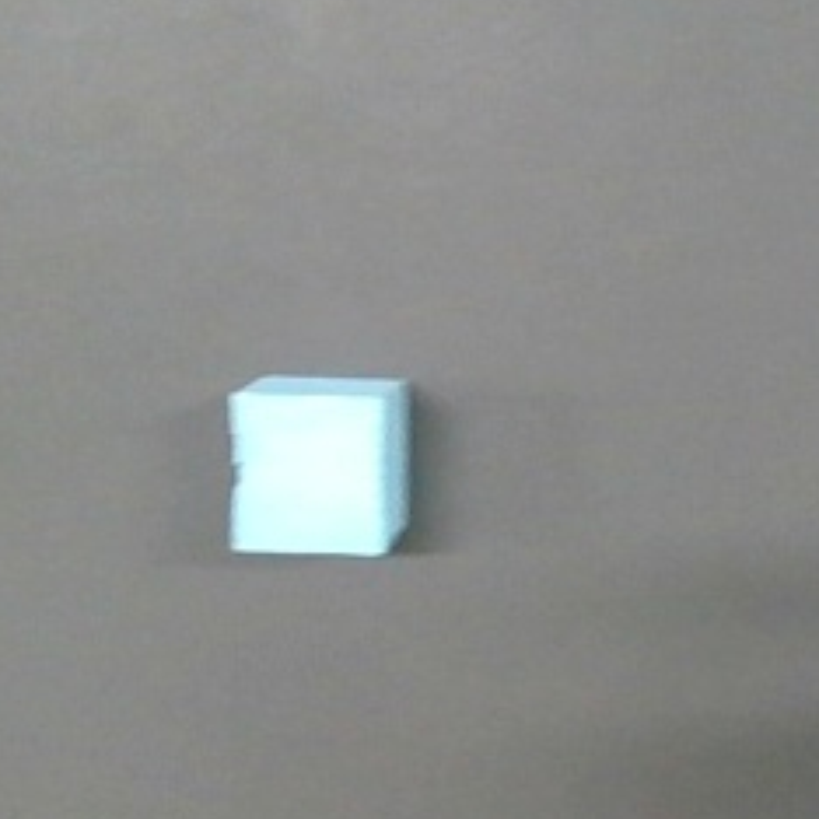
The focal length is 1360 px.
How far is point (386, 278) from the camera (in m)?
0.56
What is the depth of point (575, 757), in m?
0.62
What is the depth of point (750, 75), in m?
0.54
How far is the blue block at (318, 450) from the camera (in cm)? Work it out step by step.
Physical span ≈ 6.7 cm
Opposite edges: (318, 379), (318, 554)
Apparent span = 554 - 379 = 175 px
Depth = focal length * physical span / apparent span = 1360 * 6.7 / 175 = 52.1 cm
